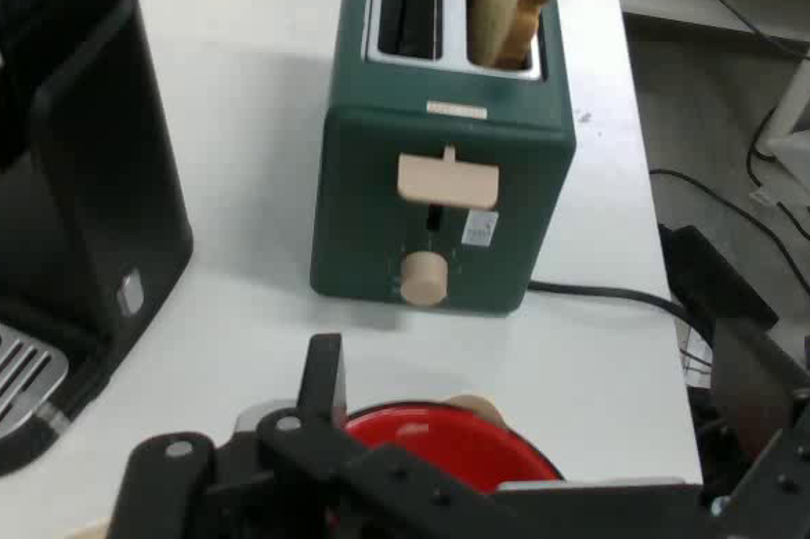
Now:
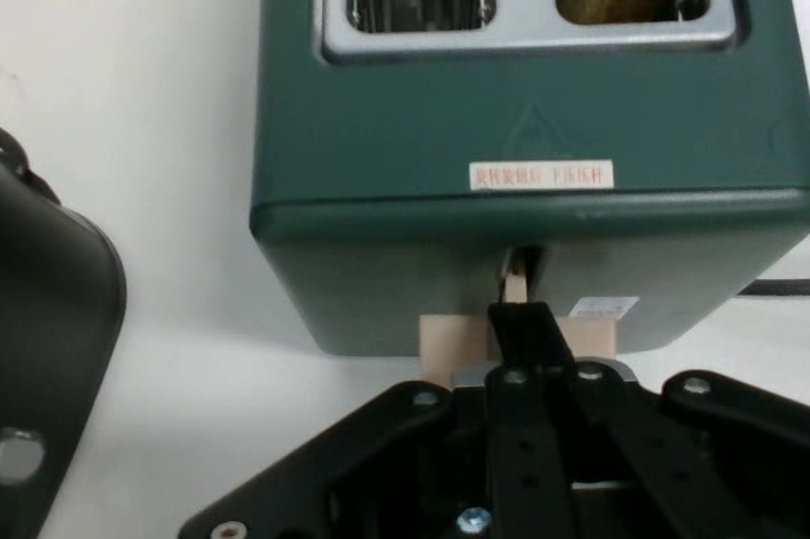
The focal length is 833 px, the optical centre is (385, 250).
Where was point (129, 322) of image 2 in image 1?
[190, 266]
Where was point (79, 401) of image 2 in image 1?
[159, 291]
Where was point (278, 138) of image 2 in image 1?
[343, 84]
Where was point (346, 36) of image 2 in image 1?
[376, 54]
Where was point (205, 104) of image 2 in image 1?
[250, 160]
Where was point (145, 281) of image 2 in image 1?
[202, 244]
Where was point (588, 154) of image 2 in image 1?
[477, 104]
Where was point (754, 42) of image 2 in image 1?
[548, 81]
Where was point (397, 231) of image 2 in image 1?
[392, 126]
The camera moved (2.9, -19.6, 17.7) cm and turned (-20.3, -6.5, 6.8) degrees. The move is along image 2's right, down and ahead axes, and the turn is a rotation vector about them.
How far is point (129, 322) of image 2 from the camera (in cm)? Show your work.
Same point in image 1: (190, 266)
Lens distortion: small
With the camera's turn undone = (190, 266) rotated by (20.3, 6.5, -6.8) degrees = (266, -18)
Parallax in y = -18 - 322 = -340 px
Pixels from centre = -18 - 250 = -268 px
Depth = (focal length * move down - pixels from centre * move ahead) / parallax = (833 * (-19.6) - (-268) * 17.7) / (-340) = (-16326.8 - (-4743.6)) / (-340) = -11583.2 / (-340) = 34.1 cm
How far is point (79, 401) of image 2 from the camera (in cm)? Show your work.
Same point in image 1: (159, 291)
Lens distortion: small
With the camera's turn undone = (159, 291) rotated by (20.3, 6.5, -6.8) degrees = (240, 13)
Parallax in y = 13 - 401 = -388 px
Pixels from centre = 13 - 250 = -237 px
Depth = (focal length * move down - pixels from centre * move ahead) / parallax = (833 * (-19.6) - (-237) * 17.7) / (-388) = (-16326.8 - (-4194.9)) / (-388) = -12131.9 / (-388) = 31.3 cm
